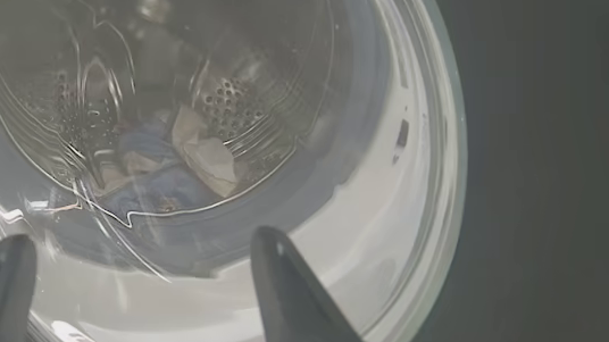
Question: What is the distance between the camera and the surface at (61, 60)?
(A) 36.6 centimetres (B) 57.1 centimetres (C) 23.4 centimetres
Answer: (A)

Question: the surface at (181, 42) further than 30 centimetres from cam
(A) Yes (B) No
Answer: (A)

Question: How far off is the surface at (247, 93) from whoever took this picture?
(A) 63.6 centimetres (B) 41.6 centimetres (C) 97.4 centimetres (D) 148.9 centimetres
Answer: (B)

Question: Tell me the distance from the camera to the surface at (264, 80).
(A) 27.9 centimetres (B) 41.4 centimetres
Answer: (B)

Question: Now find how far the surface at (264, 80) is from the surface at (131, 21).
(A) 16.7 centimetres (B) 10.5 centimetres (C) 26.4 centimetres (D) 6.7 centimetres
Answer: (B)

